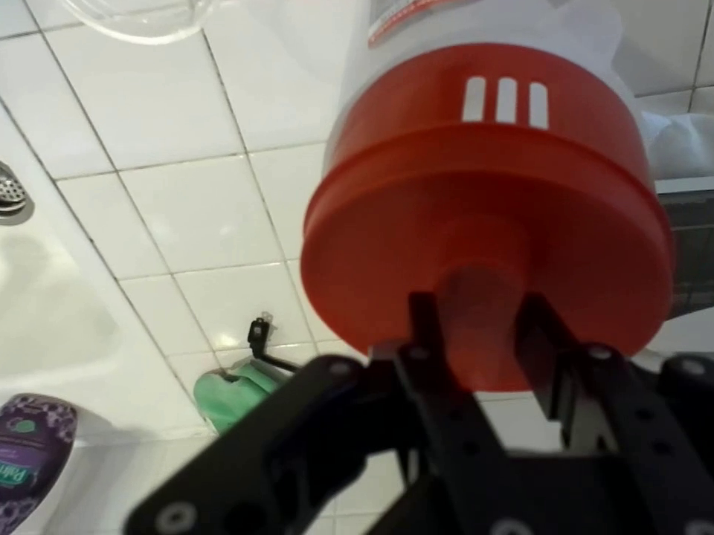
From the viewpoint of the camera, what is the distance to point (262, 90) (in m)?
0.40

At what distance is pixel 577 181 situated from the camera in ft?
0.50

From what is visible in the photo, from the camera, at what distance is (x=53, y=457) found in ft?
2.04

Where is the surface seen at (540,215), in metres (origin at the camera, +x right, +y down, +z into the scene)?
(0.054, -0.015, 0.157)

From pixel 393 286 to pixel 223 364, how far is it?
1.518 ft

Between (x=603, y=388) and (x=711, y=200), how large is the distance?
35.4 cm

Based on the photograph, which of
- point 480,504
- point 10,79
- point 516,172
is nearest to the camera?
point 480,504

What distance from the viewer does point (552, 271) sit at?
0.17 meters

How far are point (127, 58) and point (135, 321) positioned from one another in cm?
27.5

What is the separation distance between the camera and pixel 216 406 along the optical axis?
24.83 inches

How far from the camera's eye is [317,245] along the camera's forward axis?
0.17m

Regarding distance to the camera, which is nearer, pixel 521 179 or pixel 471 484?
pixel 471 484

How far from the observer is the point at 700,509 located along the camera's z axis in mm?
71

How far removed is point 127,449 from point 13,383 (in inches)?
6.00

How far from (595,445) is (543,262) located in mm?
76

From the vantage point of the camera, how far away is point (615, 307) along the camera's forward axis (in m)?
0.18

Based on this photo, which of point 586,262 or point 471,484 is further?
point 586,262

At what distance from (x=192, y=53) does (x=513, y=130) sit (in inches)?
11.94

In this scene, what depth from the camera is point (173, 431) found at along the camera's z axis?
694mm

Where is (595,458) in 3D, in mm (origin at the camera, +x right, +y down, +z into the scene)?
(42, 33, 94)

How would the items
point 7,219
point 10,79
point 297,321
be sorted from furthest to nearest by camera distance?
point 7,219
point 297,321
point 10,79

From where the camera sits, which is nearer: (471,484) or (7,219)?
(471,484)

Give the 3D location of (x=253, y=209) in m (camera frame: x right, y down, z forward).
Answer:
(-0.088, -0.049, 0.472)
